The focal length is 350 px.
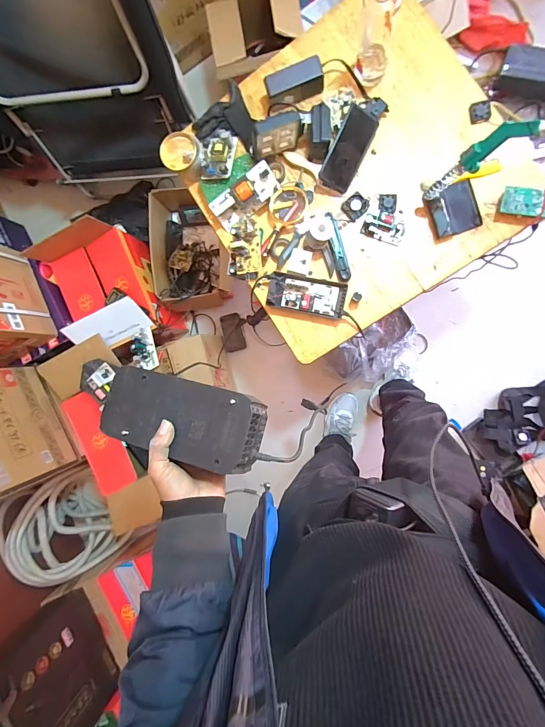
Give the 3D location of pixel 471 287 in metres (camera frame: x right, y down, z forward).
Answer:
(0.706, -0.270, 1.234)

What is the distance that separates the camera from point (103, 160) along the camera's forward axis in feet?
3.864

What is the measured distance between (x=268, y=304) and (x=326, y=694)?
0.713 metres

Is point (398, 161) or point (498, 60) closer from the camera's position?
point (398, 161)

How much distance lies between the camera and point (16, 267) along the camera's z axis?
1.114 metres

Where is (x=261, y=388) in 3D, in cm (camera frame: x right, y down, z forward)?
(-4.5, 10.0, 140.9)

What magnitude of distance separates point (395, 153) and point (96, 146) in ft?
3.071

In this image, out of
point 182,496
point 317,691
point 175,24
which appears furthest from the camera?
point 175,24

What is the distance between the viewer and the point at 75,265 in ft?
4.009

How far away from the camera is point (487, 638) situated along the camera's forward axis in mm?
210

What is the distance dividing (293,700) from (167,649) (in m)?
0.194

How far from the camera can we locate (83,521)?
1506 mm

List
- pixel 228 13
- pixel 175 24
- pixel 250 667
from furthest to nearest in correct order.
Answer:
pixel 175 24 → pixel 228 13 → pixel 250 667

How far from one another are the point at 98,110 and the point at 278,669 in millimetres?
1307

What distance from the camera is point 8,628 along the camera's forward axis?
3.979 feet

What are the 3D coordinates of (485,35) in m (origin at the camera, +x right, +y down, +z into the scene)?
(0.718, -1.104, 1.173)

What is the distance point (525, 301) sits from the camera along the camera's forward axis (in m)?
1.226

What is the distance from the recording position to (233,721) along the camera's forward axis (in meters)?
0.193

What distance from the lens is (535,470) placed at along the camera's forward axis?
109.3 cm

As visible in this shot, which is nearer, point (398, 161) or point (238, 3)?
point (398, 161)

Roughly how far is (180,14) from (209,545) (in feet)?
5.348

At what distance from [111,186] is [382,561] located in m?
1.555

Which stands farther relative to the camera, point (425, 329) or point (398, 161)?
point (425, 329)
